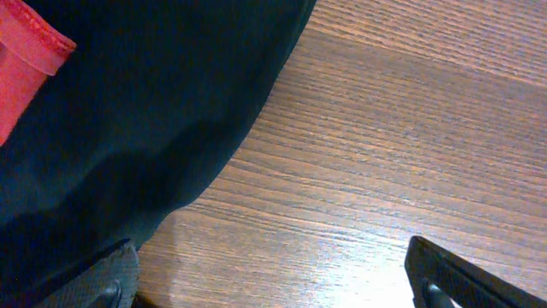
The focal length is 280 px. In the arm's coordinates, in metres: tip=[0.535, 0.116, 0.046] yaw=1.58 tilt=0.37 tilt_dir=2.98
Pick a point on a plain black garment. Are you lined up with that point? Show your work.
Plain black garment: at (133, 127)
Spot straight below the gripper: (265, 210)
Offset right in the image ≈ -0.062 m
Offset up in the image ≈ 0.044 m
Image right, in the arm's axes = (cos(yaw), sin(yaw)) = (cos(1.58), sin(1.58)) = (-0.009, 1.000)
Image up, in the arm's axes = (-sin(yaw), cos(yaw)) = (-1.000, -0.009)
Move = offset right · image right + offset up · image up = -0.062 · (-0.009, 1.000) + 0.044 · (-1.000, -0.009) = (-0.043, -0.062) m
Target = tip + move = (0.535, 0.116) + (-0.043, -0.062) = (0.492, 0.054) m
Distance to move = √((-0.043)² + (-0.062)²) = 0.075 m
Lined up (within 0.02 m)? 0.075 ≥ 0.02, so no
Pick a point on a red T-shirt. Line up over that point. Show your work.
Red T-shirt: at (37, 50)
Spot straight below the gripper: (265, 210)
Offset right in the image ≈ -0.086 m
Offset up in the image ≈ 0.072 m
Image right, in the arm's axes = (cos(yaw), sin(yaw)) = (cos(1.58), sin(1.58)) = (-0.009, 1.000)
Image up, in the arm's axes = (-sin(yaw), cos(yaw)) = (-1.000, -0.009)
Move = offset right · image right + offset up · image up = -0.086 · (-0.009, 1.000) + 0.072 · (-1.000, -0.009) = (-0.071, -0.087) m
Target = tip + move = (0.535, 0.116) + (-0.071, -0.087) = (0.464, 0.029) m
Distance to move = √((-0.071)² + (-0.087)²) = 0.112 m
Lined up before the move (within 0.02 m)? 0.112 ≥ 0.02, so no
